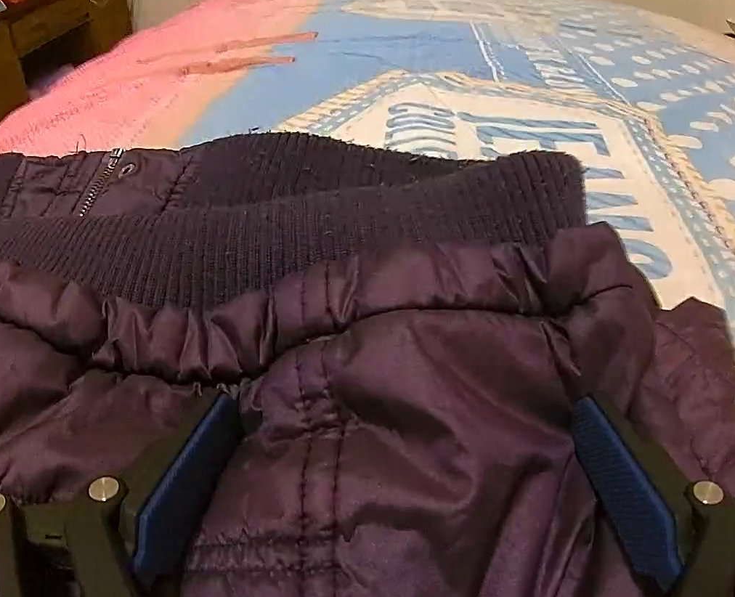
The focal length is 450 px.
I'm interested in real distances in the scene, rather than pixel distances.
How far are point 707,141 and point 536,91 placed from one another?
159 millimetres

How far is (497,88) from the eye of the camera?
343 mm

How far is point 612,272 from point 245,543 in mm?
111

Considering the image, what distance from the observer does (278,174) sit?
0.15 m

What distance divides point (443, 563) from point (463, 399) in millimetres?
36

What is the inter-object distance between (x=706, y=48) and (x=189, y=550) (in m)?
0.99

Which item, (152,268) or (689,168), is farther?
(689,168)

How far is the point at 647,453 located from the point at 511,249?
0.214ft

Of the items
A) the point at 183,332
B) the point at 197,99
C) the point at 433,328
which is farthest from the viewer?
the point at 197,99

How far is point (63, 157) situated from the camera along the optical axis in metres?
0.19

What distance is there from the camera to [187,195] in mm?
156

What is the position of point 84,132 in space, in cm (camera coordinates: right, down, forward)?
(-27.2, -15.1, 34.2)

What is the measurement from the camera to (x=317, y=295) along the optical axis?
0.12m

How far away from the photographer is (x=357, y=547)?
0.08 metres

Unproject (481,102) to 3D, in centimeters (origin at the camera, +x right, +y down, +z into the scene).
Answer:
(8.7, -15.2, 31.8)

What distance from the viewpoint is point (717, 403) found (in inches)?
3.60

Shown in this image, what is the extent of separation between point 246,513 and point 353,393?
0.04 meters

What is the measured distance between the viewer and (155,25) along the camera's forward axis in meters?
1.62

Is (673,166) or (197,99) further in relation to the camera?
(197,99)

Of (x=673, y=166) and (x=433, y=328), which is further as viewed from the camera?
(x=673, y=166)

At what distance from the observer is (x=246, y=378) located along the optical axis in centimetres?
11.9

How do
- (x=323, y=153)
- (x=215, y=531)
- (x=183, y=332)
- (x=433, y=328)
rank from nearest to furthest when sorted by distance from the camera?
(x=215, y=531) < (x=433, y=328) < (x=183, y=332) < (x=323, y=153)

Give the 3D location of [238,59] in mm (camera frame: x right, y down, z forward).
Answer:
(-152, -267, 444)
